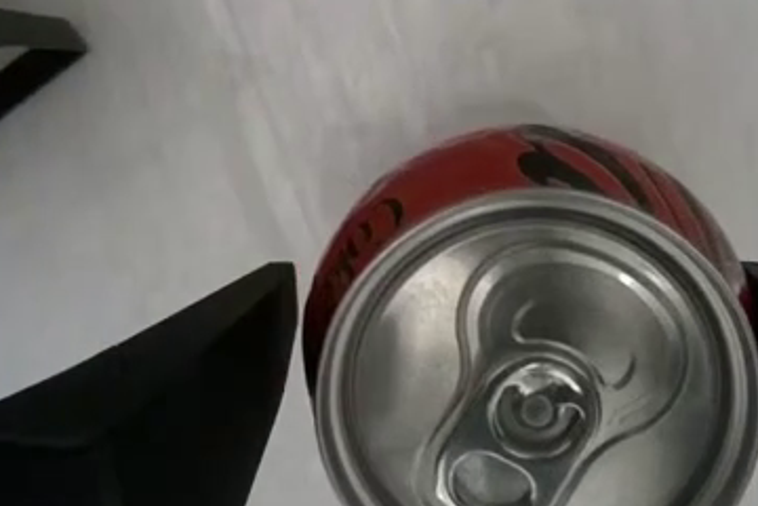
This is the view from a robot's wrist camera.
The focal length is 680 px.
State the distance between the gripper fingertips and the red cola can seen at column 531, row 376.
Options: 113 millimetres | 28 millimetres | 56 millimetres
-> 28 millimetres
